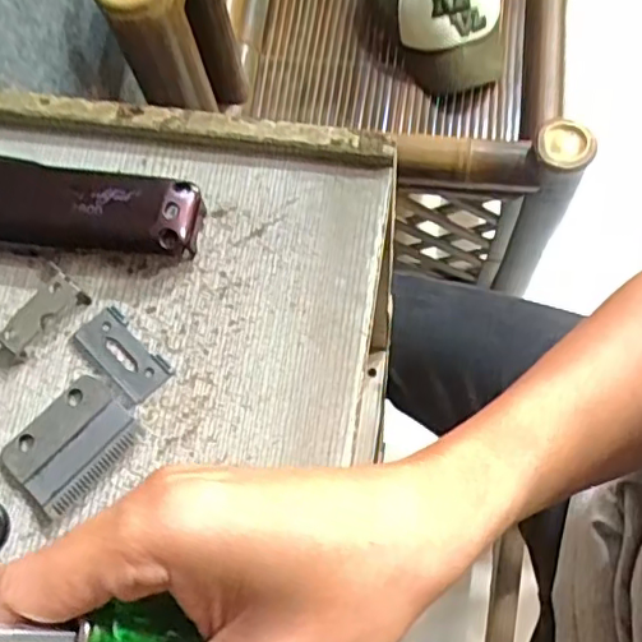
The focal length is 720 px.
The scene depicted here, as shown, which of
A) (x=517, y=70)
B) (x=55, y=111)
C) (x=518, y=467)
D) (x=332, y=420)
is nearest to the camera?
(x=518, y=467)

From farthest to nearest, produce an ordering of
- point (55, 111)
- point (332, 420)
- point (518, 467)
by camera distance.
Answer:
point (55, 111), point (332, 420), point (518, 467)

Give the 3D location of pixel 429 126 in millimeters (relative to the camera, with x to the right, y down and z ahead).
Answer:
(151, -269, 1005)

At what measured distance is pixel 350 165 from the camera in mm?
309

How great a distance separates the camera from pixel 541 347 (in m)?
0.631

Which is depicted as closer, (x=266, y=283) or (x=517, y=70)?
(x=266, y=283)

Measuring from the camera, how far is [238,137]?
12.23 inches

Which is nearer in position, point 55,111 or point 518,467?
point 518,467

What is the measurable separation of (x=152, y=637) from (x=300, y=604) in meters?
0.045

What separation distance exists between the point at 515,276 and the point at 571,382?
855mm

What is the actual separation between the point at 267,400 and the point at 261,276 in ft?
0.170

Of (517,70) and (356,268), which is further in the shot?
(517,70)

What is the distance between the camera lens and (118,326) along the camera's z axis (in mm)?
295

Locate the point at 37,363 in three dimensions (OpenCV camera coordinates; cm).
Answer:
(-11.3, 1.7, 29.5)

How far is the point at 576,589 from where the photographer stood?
20.27 inches

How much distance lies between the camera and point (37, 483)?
277mm

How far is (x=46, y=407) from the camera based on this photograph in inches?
11.31

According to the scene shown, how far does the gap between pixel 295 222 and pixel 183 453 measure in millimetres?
104

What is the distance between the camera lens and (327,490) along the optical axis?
215mm

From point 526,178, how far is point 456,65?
0.217m

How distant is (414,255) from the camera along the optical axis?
1067mm

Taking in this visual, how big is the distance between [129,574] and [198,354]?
0.382 feet

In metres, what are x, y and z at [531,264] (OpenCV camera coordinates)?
(0.317, -0.085, 1.077)
